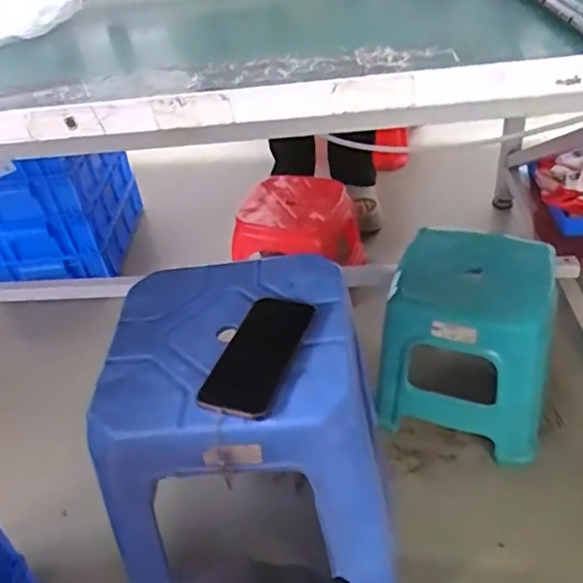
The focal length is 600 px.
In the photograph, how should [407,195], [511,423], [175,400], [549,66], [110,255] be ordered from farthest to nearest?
[407,195] > [110,255] > [511,423] > [175,400] > [549,66]

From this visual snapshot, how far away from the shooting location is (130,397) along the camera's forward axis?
0.613 meters

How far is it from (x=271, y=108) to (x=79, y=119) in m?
0.118

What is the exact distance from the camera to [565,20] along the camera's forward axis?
1.409 feet

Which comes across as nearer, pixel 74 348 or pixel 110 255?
pixel 74 348

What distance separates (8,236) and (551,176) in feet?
3.801

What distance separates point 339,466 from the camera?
573 mm

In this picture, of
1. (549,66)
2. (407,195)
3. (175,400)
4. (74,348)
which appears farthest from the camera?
(407,195)

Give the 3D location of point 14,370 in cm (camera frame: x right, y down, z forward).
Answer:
(-60.3, 17.2, 129.8)

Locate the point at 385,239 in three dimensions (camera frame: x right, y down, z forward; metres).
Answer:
(0.267, -0.149, 1.695)

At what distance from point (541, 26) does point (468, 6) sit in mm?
71

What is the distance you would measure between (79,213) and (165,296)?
2.071ft

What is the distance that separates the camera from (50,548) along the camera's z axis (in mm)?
972

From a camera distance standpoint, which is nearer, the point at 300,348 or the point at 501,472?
the point at 300,348

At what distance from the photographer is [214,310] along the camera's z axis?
2.270 ft

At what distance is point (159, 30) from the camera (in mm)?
662

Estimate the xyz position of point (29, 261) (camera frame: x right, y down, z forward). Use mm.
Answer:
(-613, -70, 1396)

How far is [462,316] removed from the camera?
878 millimetres

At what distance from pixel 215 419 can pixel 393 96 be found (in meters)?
0.357

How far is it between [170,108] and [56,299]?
102.4cm

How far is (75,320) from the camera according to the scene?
127.0 cm

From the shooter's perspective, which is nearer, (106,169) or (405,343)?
(405,343)

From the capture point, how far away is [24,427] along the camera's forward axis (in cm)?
129.6
